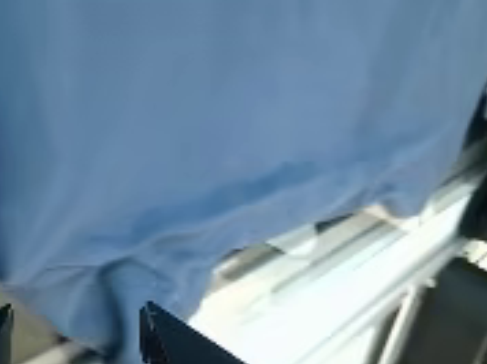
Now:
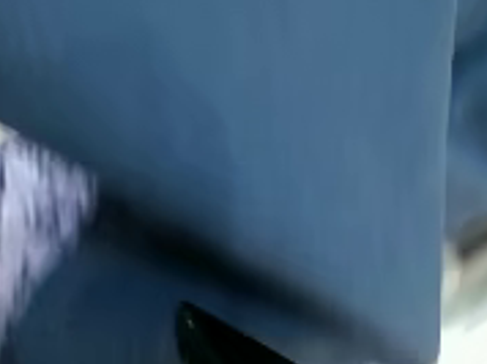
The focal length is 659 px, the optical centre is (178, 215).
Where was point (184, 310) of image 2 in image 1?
on the gripper
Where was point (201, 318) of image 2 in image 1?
on the gripper
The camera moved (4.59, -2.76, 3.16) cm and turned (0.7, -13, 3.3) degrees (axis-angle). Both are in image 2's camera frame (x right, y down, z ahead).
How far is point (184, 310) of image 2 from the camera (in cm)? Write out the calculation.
Same point in image 1: it moves with the camera, so can't triangulate
Depth ≈ 16.0 cm
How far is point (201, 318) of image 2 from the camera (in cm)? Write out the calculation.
Same point in image 1: it moves with the camera, so can't triangulate
Depth ≈ 15.1 cm
